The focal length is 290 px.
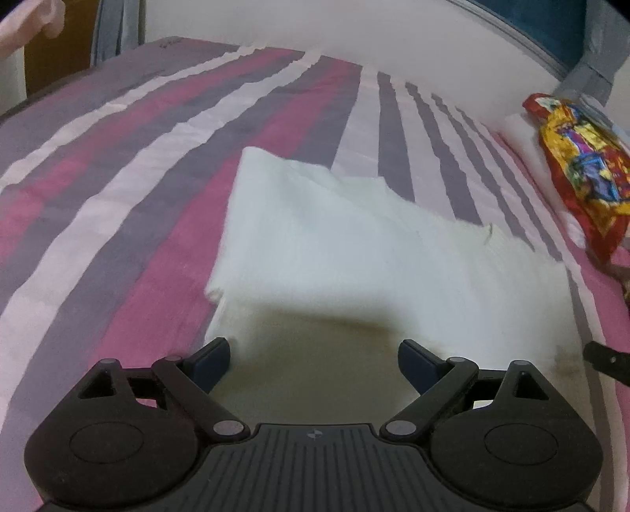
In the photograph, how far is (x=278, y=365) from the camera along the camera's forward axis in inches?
6.29

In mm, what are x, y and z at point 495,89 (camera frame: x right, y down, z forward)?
(663, -674, 782)

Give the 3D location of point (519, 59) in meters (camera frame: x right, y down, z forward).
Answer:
(0.746, -0.784, 0.669)

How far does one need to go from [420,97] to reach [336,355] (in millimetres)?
885

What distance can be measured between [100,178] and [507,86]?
1.220 meters

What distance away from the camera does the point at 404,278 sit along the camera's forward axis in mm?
230

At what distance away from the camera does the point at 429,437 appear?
0.060 metres

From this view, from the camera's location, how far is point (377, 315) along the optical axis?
200 mm

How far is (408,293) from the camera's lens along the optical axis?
22.0cm

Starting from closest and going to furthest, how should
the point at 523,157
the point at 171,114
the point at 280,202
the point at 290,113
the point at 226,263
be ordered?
the point at 226,263 → the point at 280,202 → the point at 171,114 → the point at 290,113 → the point at 523,157

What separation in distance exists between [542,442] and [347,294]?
166 millimetres

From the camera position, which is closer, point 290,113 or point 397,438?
point 397,438

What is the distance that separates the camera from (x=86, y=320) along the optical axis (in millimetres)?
144

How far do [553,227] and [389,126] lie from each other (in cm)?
38.5

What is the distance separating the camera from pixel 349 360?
0.173 meters

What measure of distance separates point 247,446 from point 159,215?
210 mm

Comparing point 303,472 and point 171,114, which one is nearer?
point 303,472

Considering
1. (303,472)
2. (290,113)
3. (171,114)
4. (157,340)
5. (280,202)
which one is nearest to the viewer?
(303,472)

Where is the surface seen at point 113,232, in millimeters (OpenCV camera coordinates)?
(-158, -32, 191)

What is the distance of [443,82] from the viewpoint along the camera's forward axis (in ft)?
2.718

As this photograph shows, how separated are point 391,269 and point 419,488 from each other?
0.655ft

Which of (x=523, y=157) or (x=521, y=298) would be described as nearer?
(x=521, y=298)

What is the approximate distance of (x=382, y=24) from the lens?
0.720 meters
